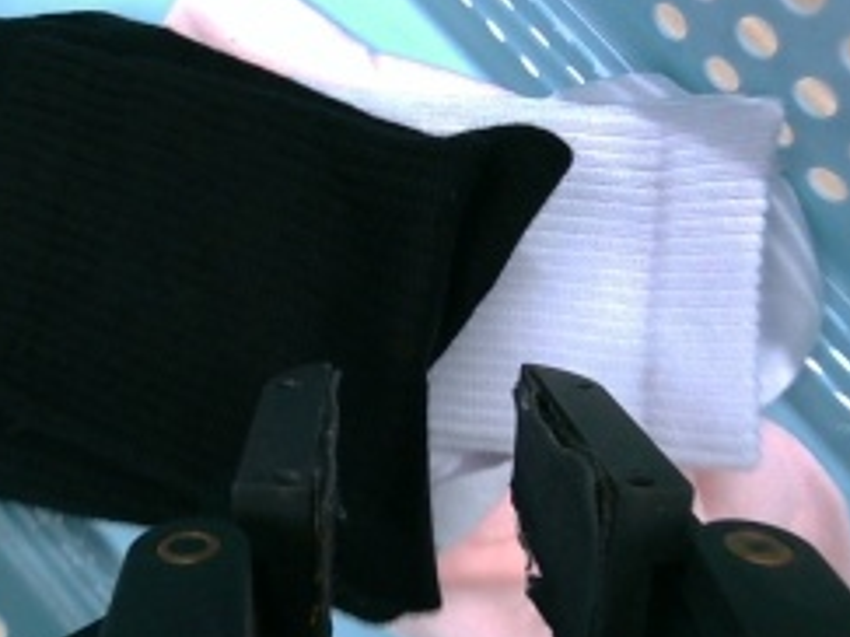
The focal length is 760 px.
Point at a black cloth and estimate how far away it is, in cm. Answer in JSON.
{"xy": [131, 229], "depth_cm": 14.3}
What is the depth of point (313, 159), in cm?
13.6
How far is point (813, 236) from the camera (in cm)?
16.0
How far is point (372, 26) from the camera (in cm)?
18.0
